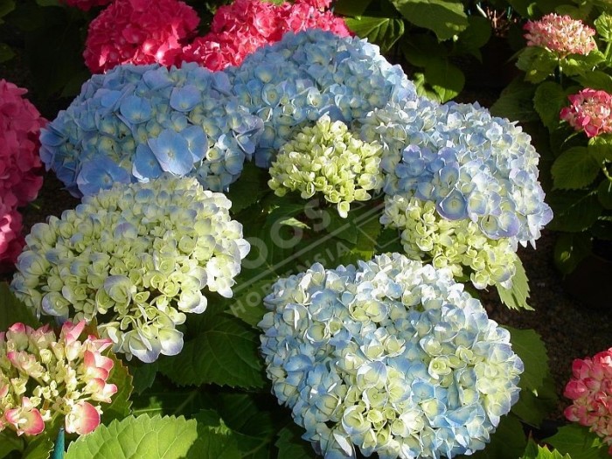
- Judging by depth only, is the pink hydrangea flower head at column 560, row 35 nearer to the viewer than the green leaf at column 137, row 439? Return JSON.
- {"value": false}
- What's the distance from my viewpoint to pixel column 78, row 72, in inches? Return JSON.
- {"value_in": 62.3}
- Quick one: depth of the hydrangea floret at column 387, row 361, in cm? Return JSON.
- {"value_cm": 65.2}
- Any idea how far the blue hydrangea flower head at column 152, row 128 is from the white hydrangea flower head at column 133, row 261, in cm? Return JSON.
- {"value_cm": 15.6}
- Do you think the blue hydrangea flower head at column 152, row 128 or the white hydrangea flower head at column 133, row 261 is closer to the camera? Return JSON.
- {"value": "white hydrangea flower head"}
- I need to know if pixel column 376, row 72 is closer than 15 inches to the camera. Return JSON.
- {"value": false}
